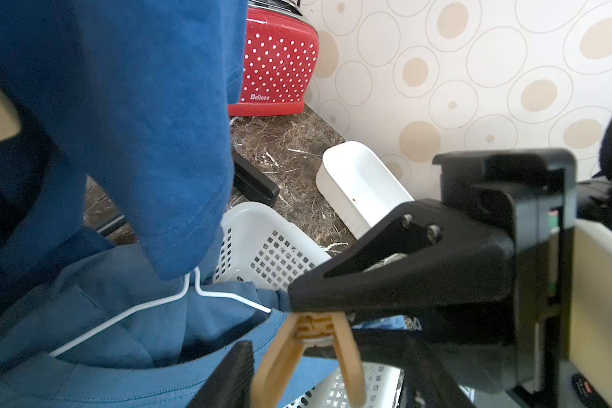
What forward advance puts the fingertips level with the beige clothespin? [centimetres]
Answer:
1.1 cm
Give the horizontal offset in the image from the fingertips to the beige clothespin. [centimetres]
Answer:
0.9 cm left
